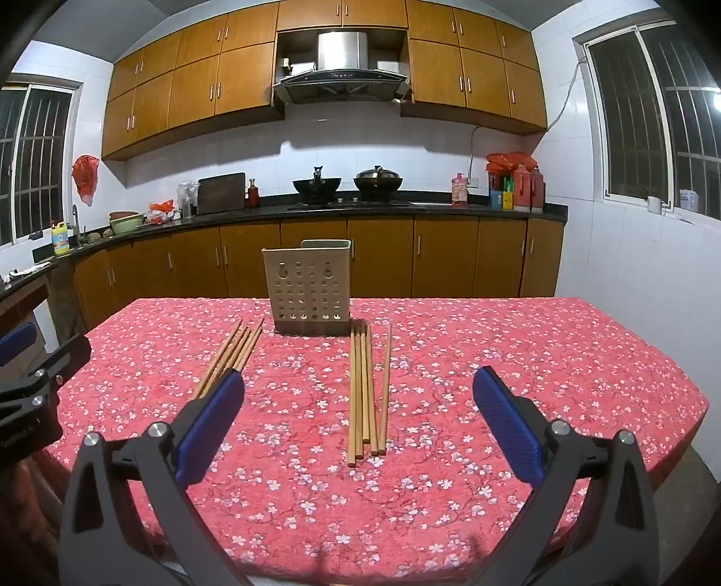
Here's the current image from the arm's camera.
Tell me the distance from the viewpoint to pixel (462, 290). No need to be exact. Answer in a sentence.
It's roughly 168 cm from the lens.

Looking at this photo, what's the depth of pixel (523, 194)? No need to be exact. Tell me briefly.
Approximately 166 cm.

What's the distance to pixel (494, 489) from the camera position? No need to be exact. Answer in a sentence.
It's 17 cm away.

Which is further off, pixel (406, 134) or pixel (581, 398)? Answer in a sentence.
That would be pixel (406, 134).

